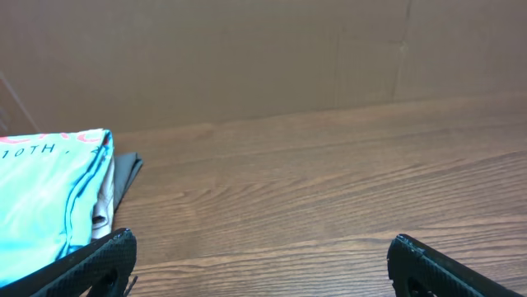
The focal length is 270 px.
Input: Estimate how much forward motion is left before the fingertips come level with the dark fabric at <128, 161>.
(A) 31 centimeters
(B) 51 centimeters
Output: (A)
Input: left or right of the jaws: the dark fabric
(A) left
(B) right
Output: (A)
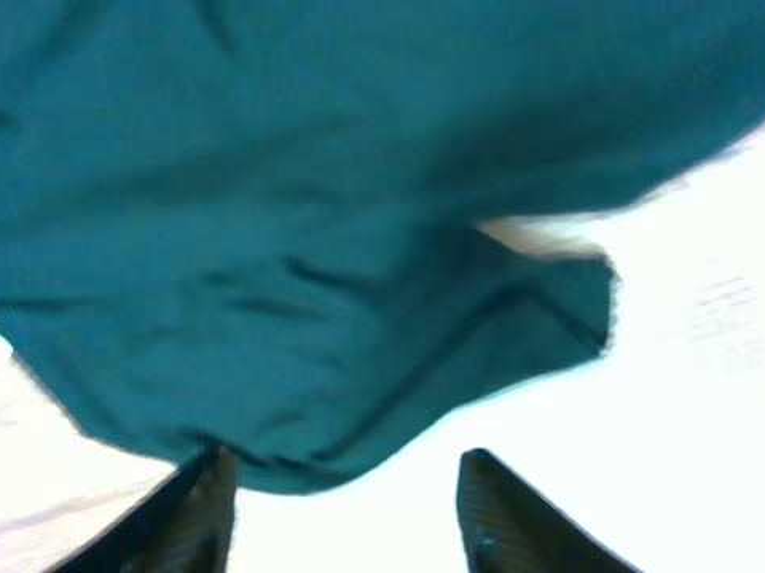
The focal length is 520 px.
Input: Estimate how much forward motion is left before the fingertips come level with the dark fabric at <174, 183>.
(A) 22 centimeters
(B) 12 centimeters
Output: (A)
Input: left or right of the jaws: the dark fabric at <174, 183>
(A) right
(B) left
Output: (B)
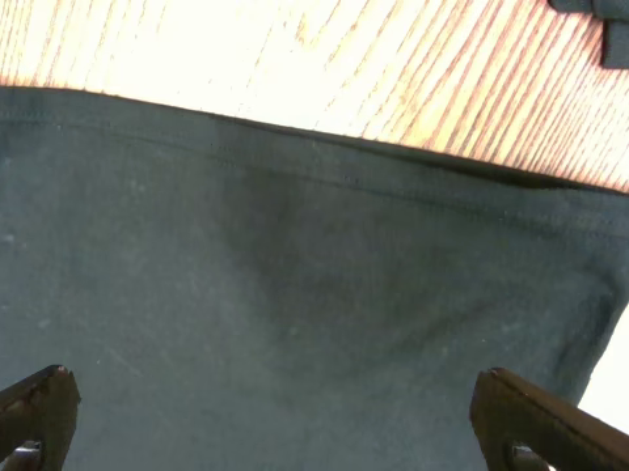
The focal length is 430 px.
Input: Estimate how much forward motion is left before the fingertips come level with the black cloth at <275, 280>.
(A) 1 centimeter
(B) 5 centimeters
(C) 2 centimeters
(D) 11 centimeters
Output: (D)
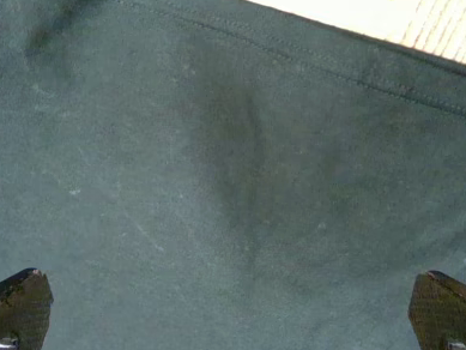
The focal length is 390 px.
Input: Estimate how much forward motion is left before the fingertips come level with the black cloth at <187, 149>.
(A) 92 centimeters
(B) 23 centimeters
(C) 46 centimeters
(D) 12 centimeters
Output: (D)
